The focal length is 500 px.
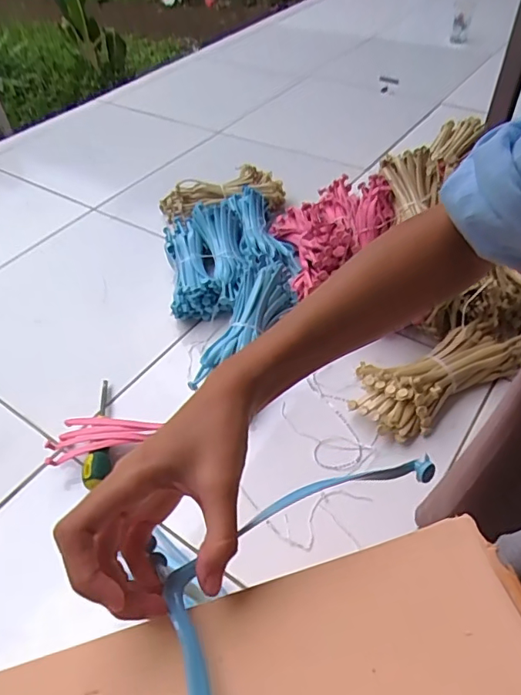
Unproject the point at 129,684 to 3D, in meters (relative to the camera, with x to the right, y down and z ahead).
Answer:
(-0.062, 0.159, 0.235)

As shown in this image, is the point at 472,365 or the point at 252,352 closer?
the point at 252,352

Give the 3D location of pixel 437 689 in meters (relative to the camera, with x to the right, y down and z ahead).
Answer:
(0.081, 0.156, 0.227)

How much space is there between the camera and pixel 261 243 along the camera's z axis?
2.523 feet

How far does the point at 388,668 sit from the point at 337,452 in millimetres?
352

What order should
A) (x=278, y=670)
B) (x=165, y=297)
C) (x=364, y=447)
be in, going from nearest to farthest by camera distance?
(x=278, y=670)
(x=364, y=447)
(x=165, y=297)

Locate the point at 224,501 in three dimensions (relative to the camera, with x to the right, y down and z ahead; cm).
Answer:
(-1.8, 7.7, 24.7)

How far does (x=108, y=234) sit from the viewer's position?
89.1 centimetres

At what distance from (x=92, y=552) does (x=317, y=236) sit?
1.854 feet

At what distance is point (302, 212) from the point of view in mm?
813

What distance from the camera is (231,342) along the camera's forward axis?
2.095ft

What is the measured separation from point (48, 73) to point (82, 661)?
88.80 inches

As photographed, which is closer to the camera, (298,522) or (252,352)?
(252,352)

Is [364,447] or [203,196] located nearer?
[364,447]

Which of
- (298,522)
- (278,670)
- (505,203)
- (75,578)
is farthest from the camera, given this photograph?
(298,522)

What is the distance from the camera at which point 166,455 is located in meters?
0.248

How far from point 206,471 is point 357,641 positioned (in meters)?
0.110

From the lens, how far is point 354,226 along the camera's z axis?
2.296ft

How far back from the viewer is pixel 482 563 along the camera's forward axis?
0.841 feet

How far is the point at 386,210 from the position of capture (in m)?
0.661

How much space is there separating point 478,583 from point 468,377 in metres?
0.400

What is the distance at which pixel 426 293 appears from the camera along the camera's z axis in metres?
0.330

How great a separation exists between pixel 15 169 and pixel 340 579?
4.724 ft
